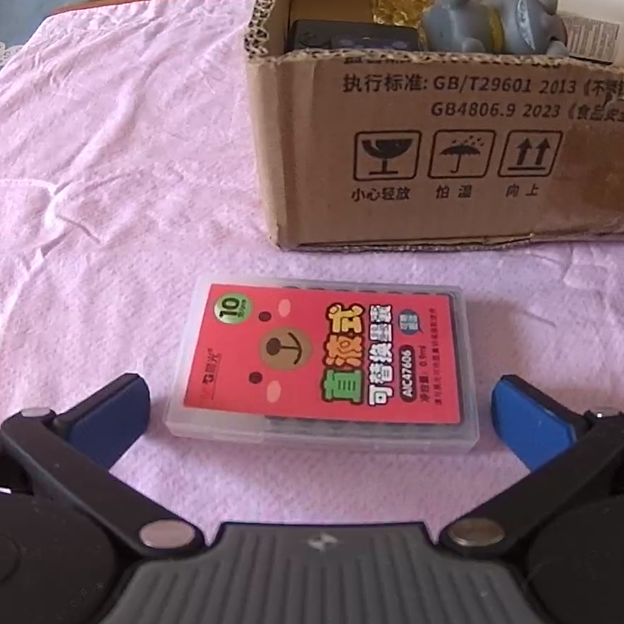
(1) Tell me the distance between the white container seen at [608, 25] and the red label seen at [275, 352].
Solution: 24.7 cm
(2) Range to the white container seen at [608, 25]?
Solution: 23.8 cm
(3) How long is the red label physically?
Solution: 7.7 cm
(4) From where this photo was taken, how far away is the red label?
Solution: 15.0 cm
